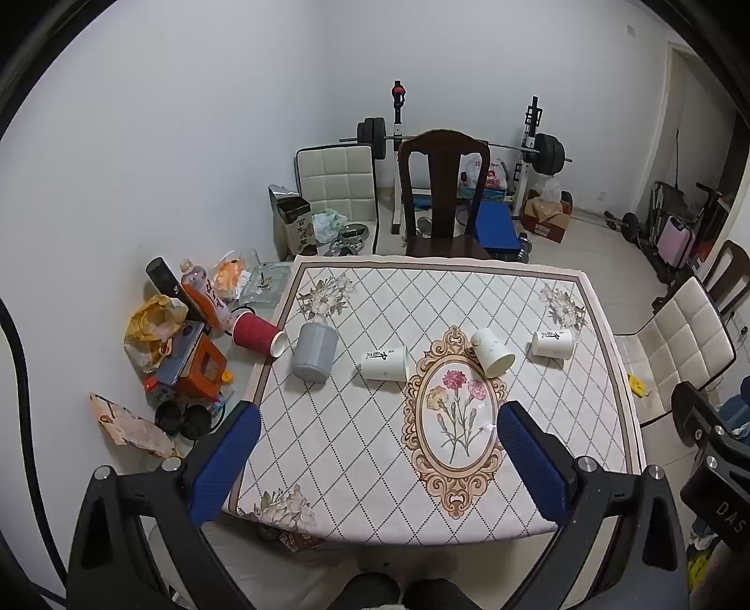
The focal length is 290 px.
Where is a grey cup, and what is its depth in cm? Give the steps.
Position in the image: (315, 352)
Edge pixels: (304, 381), (325, 321)
Span in pixels = sqrt((325 - 304)^2 + (381 - 321)^2) = 64 px
Physical span ≈ 13.0 cm
Depth = focal length * physical span / span in pixels = 290 * 13.0 / 64 = 58.9 cm
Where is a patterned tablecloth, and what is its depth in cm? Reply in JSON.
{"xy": [356, 469], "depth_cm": 47.1}
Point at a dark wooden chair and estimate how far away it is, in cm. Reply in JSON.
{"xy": [443, 197], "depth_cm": 122.7}
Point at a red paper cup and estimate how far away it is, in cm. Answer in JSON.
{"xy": [257, 334], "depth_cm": 59.3}
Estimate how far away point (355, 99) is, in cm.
166.9
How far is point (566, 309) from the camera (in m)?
0.659
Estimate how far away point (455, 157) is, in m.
1.096
